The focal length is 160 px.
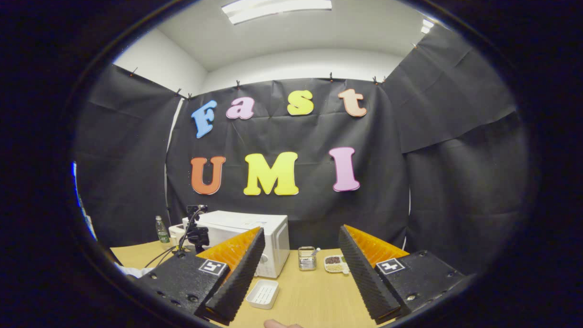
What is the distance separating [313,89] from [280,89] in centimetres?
26.5

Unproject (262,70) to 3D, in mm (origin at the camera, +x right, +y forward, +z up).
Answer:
(-371, 1569, 1331)

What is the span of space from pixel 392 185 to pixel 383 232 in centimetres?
35.7

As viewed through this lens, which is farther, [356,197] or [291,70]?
[291,70]

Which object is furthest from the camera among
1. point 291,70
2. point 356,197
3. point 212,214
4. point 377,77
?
point 291,70

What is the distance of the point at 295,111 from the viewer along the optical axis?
1.045m

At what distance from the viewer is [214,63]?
66.09 inches

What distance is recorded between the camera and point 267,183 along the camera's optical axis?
0.953 meters

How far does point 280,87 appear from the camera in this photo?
1116 millimetres

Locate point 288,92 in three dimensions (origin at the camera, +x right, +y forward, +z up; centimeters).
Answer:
(-2.4, 109.9, 65.0)

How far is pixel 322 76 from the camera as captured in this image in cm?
111.4

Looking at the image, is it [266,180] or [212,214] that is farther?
[266,180]

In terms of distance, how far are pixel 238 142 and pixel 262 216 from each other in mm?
609

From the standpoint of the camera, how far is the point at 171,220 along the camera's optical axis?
0.842 m

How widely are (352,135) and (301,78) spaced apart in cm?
71.2

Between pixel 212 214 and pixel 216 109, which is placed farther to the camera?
pixel 216 109

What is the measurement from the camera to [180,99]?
101.6 centimetres

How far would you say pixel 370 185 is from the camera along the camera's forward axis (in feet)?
2.824

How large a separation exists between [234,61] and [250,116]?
66.47 inches

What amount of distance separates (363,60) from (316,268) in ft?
8.045

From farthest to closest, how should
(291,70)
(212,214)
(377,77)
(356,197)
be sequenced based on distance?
(291,70), (377,77), (356,197), (212,214)

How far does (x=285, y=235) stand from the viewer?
0.645 metres

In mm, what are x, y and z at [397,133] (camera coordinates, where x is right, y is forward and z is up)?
(741, 868, 248)
